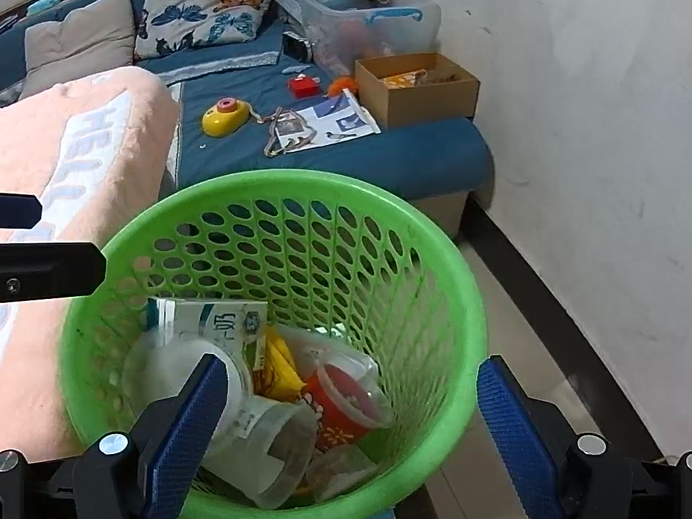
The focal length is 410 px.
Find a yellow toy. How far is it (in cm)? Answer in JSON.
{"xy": [225, 118], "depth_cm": 94.2}
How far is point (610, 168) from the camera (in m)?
0.635
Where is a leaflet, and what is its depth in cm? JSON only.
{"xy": [332, 128], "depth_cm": 93.6}
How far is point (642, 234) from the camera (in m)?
0.596
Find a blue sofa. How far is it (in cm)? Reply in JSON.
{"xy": [349, 158], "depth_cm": 86.9}
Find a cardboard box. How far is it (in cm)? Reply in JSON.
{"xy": [418, 89], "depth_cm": 89.6}
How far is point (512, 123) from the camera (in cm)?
86.8
